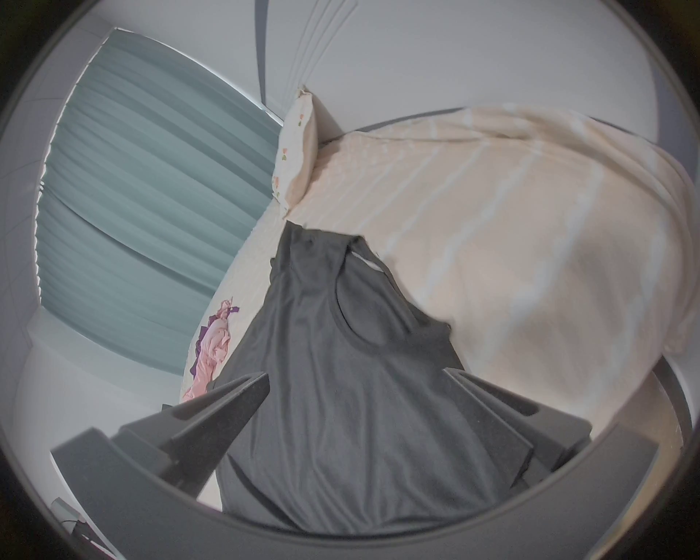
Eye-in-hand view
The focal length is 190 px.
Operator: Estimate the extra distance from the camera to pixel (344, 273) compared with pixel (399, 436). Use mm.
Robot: 138
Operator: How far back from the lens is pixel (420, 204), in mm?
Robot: 221
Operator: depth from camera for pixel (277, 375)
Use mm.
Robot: 254
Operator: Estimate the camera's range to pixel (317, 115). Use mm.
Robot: 556
